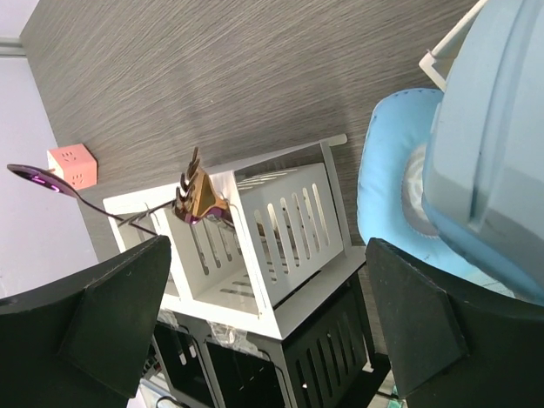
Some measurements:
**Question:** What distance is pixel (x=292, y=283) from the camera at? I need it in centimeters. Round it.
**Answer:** 23 centimeters.

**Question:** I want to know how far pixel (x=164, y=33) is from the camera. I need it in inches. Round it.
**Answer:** 15 inches.

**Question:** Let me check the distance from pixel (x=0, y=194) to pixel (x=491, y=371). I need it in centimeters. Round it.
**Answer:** 83 centimeters.

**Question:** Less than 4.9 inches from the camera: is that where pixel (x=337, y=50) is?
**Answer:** No.

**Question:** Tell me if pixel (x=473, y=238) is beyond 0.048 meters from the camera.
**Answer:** Yes.

